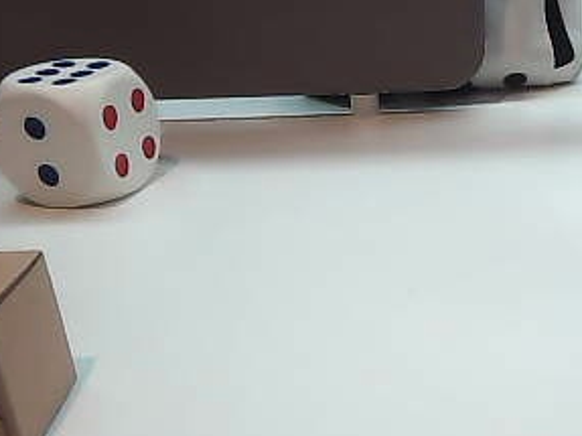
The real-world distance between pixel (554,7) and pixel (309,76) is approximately 215 mm.
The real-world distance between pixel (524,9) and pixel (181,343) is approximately 448 mm.
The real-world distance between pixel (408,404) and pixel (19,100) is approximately 357 mm.
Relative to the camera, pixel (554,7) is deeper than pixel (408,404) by 374 mm.
